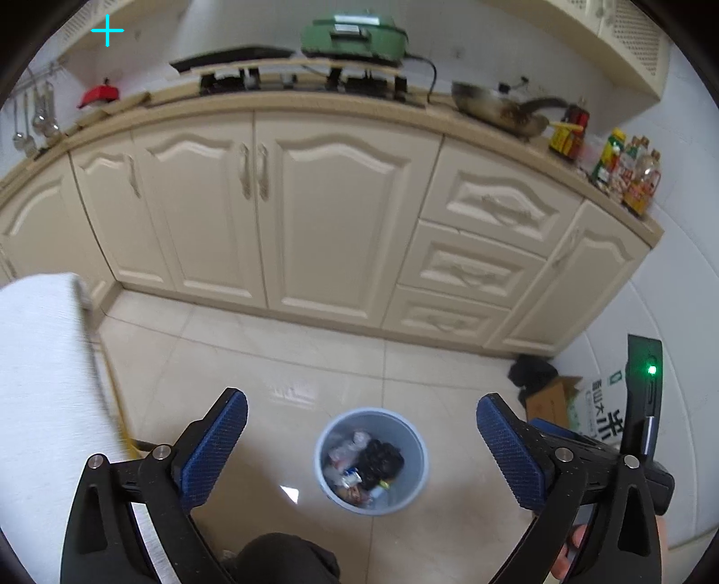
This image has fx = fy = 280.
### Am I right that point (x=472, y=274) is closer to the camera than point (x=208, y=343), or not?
yes

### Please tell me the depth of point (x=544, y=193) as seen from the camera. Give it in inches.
That's 17.1 inches.

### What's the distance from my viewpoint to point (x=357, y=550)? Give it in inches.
Around 19.4 inches.

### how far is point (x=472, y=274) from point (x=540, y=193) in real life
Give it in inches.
About 9.6 inches, straight-line.

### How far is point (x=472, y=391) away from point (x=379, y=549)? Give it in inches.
roughly 21.3 inches

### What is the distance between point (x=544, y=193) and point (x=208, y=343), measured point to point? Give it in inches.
37.3 inches

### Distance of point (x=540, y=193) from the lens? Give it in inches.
Looks like 17.2 inches.

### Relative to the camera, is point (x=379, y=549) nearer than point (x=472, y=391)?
yes

